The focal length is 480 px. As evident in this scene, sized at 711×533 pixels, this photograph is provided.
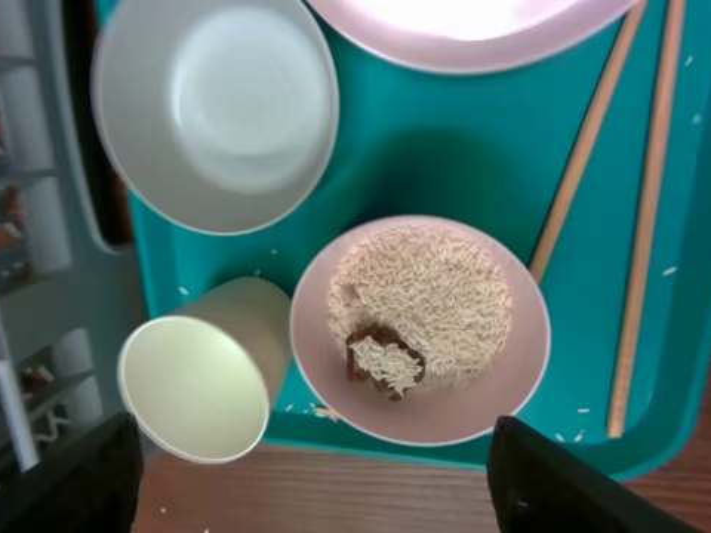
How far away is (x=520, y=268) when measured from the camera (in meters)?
0.22

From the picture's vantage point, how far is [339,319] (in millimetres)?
268

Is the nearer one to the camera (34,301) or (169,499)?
(34,301)

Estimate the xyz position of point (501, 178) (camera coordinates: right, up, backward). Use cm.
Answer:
(7.1, 4.4, -24.4)

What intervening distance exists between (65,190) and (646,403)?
0.33m

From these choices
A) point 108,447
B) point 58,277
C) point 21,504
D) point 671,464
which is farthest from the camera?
point 671,464

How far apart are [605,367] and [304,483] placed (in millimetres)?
206

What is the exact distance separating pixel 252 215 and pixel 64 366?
132 millimetres

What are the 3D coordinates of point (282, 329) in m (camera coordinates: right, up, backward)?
(-0.039, -0.033, -0.250)

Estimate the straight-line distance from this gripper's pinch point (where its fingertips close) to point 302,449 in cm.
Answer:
24.9

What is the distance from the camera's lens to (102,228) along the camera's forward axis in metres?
0.26

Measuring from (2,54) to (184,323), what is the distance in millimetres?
149

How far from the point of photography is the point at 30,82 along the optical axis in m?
0.21

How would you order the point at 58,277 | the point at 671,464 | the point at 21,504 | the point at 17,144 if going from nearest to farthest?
the point at 21,504 → the point at 17,144 → the point at 58,277 → the point at 671,464

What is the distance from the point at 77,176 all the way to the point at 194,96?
2.99 inches

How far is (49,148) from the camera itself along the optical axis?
0.23 m

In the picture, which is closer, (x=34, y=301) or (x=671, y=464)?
(x=34, y=301)

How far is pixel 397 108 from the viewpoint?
0.24 metres

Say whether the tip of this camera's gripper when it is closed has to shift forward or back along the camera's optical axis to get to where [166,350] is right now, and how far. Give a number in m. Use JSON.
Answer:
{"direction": "forward", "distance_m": 0.123}

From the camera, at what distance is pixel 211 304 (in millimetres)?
225

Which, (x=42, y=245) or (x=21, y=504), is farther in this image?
(x=42, y=245)

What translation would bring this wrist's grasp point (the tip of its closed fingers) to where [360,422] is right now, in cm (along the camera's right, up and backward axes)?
(1.1, -4.6, -15.4)

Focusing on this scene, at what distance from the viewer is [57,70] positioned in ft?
0.75

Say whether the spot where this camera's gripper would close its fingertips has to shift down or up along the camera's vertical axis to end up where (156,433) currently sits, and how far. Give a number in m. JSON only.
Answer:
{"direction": "down", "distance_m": 0.047}

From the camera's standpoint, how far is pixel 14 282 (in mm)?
213

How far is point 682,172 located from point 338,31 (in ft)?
0.55

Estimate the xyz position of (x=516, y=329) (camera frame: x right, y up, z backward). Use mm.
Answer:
(79, -31, -247)
